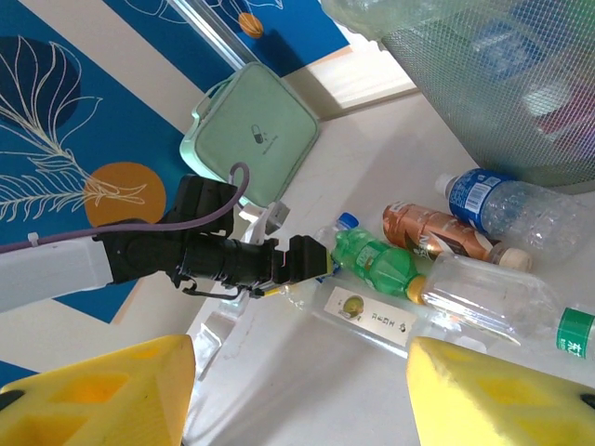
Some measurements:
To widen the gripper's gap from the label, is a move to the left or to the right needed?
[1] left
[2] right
[1] left
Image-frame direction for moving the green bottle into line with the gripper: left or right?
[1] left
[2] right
[1] left
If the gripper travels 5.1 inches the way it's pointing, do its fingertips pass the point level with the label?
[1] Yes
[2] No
[2] No
